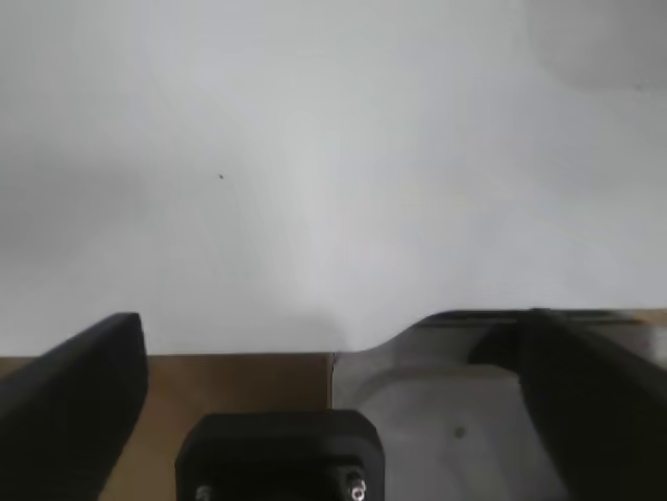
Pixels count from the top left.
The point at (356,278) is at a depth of 0.30m.
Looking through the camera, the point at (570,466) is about 0.10m away.
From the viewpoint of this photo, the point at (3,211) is 0.29m away.
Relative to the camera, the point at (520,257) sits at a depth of 0.31m.
